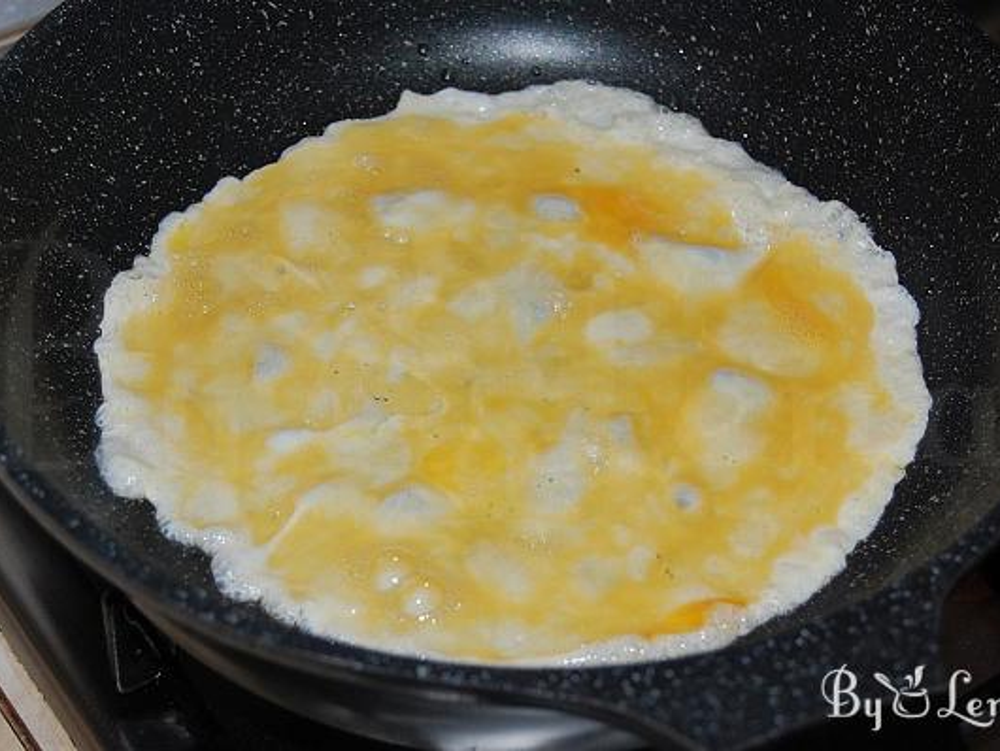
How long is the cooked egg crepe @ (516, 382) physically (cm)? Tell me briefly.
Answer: Around 20.5 cm, longest side.
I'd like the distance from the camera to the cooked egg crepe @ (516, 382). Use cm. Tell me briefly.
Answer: Somewhere near 53.9 cm.
